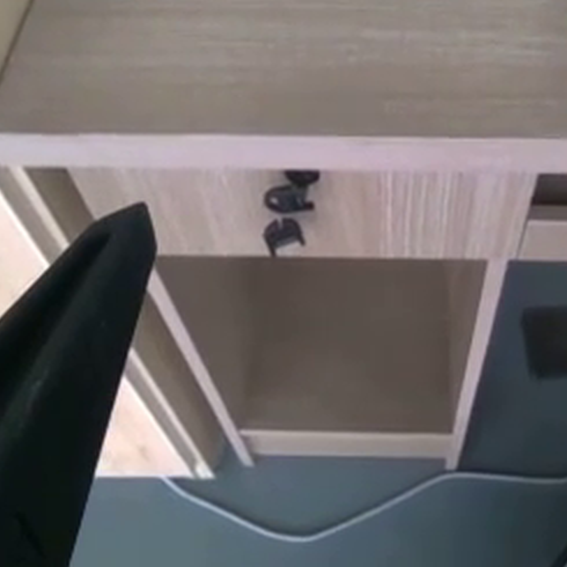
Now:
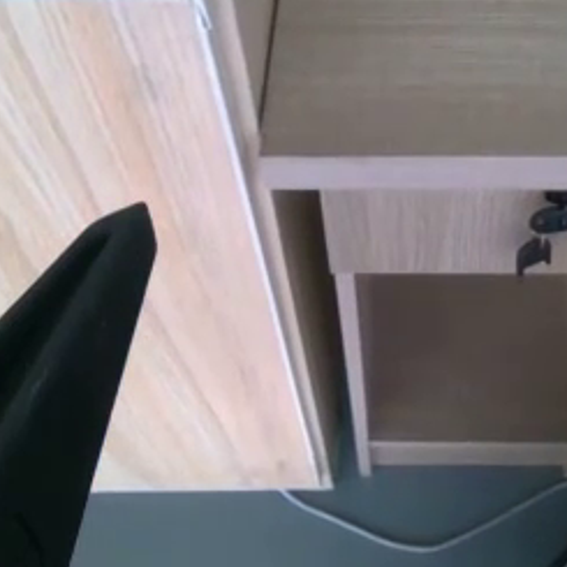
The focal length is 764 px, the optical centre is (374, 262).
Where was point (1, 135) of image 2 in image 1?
out of view
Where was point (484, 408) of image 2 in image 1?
[354, 398]
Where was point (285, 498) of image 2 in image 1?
[169, 487]
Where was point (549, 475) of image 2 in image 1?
[429, 466]
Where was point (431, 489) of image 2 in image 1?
[309, 479]
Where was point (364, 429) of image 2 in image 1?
[227, 417]
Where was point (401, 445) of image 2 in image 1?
[274, 434]
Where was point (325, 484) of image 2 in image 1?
[201, 473]
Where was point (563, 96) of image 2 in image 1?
[291, 78]
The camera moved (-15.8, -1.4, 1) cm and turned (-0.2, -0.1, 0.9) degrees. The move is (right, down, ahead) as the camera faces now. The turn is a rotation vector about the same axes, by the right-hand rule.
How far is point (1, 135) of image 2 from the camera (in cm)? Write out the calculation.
In image 1: out of view, so can't triangulate
Estimated depth ≈ 39.4 cm
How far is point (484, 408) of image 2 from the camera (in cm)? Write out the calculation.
In image 1: (354, 398)
Lens distortion: small
Corrected for the turn = (354, 398) rotated by (0.2, 0.1, -0.9) degrees = (357, 396)
Shift in x = 357 - 484 = -127 px
Pixels from centre = 357 - 374 = -17 px
Depth = (focal length × move right - pixels from centre × move ahead) / shift = (764 × (-15.8) - (-17) × 1) / (-127) = (-12071.2 - (-17)) / (-127) = -12054.2 / (-127) = 94.9 cm
